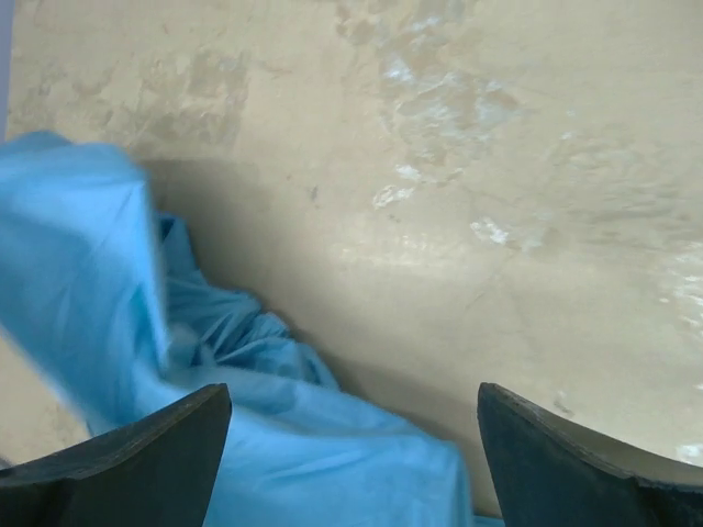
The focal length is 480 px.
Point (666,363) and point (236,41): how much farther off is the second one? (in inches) 6 inches
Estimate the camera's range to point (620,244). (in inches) 11 inches
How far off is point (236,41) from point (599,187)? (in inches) 12 inches
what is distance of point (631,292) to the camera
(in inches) 11 inches
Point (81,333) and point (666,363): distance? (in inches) 14 inches
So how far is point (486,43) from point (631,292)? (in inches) 7 inches
